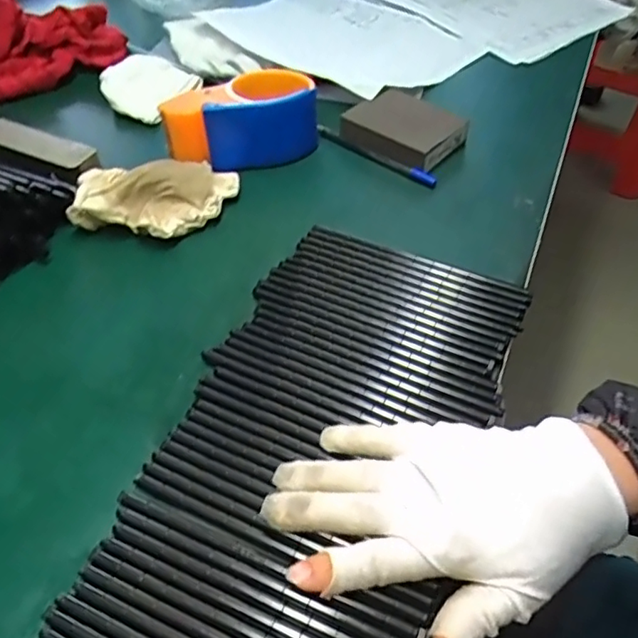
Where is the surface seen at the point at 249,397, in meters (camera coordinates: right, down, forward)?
(-0.043, 0.049, 0.354)

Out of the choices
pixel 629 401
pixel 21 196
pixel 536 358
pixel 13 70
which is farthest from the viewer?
pixel 536 358

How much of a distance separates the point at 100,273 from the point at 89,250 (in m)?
0.034

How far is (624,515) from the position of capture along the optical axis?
0.265 m

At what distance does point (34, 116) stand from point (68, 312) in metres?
0.360

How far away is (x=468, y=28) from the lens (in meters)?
0.657

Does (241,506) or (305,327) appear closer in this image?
(241,506)

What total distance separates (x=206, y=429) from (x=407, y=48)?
1.860 ft

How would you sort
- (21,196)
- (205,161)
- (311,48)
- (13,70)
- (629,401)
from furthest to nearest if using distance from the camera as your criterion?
(311,48), (13,70), (205,161), (21,196), (629,401)

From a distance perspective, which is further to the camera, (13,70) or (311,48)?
(311,48)

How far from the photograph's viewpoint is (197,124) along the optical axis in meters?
0.486

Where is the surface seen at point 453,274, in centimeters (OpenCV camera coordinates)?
(9.7, -3.2, 41.2)

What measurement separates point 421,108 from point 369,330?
0.262m

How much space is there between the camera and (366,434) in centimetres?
31.6

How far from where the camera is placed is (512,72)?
617 millimetres

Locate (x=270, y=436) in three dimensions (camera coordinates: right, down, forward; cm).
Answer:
(-2.9, 6.9, 33.6)

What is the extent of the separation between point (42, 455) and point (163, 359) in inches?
3.58

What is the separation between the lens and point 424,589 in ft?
0.913

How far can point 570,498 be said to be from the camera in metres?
0.264

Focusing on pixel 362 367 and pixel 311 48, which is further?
pixel 311 48

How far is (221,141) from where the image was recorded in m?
0.500

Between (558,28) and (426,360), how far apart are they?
502 mm

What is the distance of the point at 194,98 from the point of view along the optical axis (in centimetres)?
47.4
